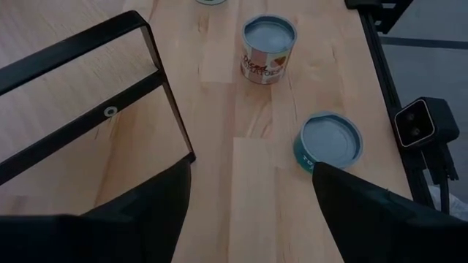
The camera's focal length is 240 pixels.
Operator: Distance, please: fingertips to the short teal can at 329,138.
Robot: ~0.166 m
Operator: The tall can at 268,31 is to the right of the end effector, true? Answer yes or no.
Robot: yes
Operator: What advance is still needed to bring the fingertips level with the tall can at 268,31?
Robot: ~0.212 m
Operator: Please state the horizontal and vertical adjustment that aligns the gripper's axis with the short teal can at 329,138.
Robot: right by 0.088 m, then down by 0.034 m
